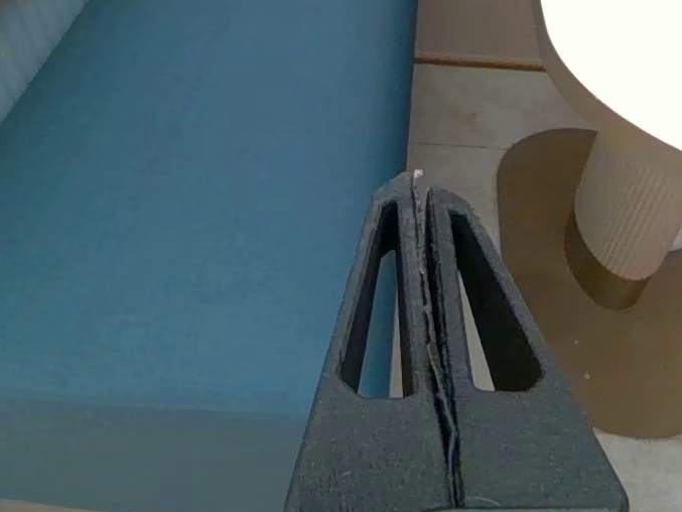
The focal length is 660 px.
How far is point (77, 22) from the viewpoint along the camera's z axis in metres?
1.002

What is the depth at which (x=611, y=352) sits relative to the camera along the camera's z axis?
1211mm

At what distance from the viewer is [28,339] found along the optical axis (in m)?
0.636

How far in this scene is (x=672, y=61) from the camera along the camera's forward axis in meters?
0.414

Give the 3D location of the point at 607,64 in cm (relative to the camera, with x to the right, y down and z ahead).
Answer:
(17.0, -12.2, 41.0)

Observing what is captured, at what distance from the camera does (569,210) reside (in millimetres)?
1425

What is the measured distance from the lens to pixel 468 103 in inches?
66.78

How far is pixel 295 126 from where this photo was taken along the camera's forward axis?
2.716 ft

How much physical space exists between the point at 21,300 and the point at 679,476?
3.336ft

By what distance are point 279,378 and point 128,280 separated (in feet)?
0.639

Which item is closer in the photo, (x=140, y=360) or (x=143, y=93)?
(x=140, y=360)

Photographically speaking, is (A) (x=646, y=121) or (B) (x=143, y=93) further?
(B) (x=143, y=93)

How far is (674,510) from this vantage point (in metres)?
1.050

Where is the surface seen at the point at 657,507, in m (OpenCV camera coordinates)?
(0.503, 0.397, 1.053)

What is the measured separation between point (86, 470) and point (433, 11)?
4.516 feet

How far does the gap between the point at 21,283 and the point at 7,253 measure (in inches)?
1.94

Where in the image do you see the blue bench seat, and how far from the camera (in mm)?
[162, 158], 794 mm

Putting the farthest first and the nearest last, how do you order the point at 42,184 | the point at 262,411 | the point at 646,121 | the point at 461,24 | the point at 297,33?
the point at 461,24 → the point at 297,33 → the point at 42,184 → the point at 262,411 → the point at 646,121
